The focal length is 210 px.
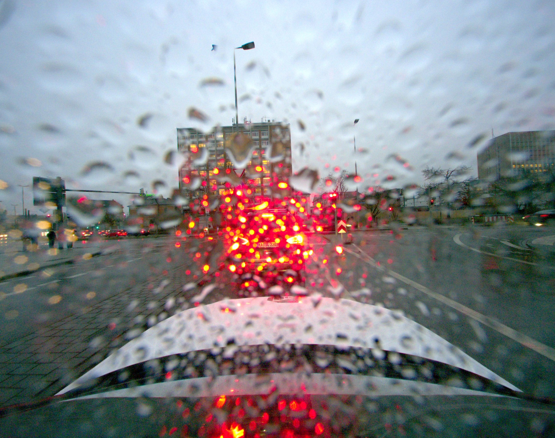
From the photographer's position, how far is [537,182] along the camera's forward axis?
4399 centimetres

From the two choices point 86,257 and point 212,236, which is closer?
point 86,257

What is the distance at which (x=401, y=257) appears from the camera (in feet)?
24.9

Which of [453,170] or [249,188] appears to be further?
[453,170]

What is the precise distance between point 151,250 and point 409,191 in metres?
81.1

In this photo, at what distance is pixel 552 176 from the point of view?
5369cm

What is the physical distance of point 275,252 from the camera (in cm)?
479

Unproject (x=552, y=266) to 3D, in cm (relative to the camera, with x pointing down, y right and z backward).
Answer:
(136, 770, -590)

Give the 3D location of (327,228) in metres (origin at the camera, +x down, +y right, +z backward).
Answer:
(0.66, 2.82, -12.65)

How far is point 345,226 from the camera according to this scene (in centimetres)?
1243

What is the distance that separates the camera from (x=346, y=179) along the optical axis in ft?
49.8

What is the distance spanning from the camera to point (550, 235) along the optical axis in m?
10.9

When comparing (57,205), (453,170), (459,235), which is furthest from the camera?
(453,170)

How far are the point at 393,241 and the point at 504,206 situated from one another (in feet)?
222

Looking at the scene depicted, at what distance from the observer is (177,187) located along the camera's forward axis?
77452 mm

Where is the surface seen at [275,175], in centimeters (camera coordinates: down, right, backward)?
(-263, -38, -1301)

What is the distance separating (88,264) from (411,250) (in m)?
14.0

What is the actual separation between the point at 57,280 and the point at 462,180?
59.8 meters

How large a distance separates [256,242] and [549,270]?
781cm

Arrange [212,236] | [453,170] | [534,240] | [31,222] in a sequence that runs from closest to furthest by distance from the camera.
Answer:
[534,240] → [212,236] → [453,170] → [31,222]

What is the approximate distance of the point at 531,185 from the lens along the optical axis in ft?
143

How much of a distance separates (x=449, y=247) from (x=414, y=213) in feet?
171

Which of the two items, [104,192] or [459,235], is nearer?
[459,235]
